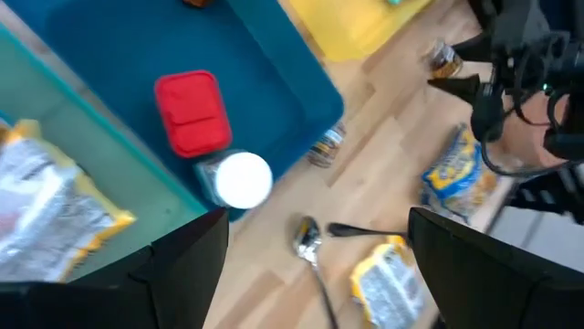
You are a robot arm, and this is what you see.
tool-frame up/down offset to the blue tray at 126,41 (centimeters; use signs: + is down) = -7.3
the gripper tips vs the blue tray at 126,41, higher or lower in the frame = lower
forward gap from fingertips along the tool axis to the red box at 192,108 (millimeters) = 142
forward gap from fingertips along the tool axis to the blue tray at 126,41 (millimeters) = 215
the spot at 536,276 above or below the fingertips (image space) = below
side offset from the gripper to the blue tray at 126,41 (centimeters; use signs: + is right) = -17.6
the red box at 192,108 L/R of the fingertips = left
